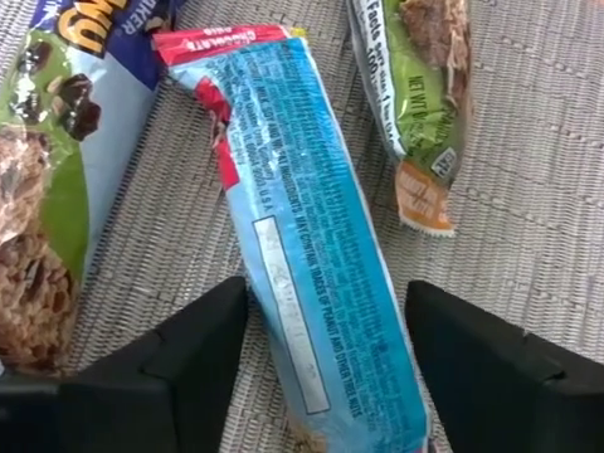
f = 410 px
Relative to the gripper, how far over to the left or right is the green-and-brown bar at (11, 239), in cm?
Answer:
Best guess: 7.1 cm to the left.
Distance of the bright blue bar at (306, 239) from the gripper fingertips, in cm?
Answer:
That's about 2.6 cm.
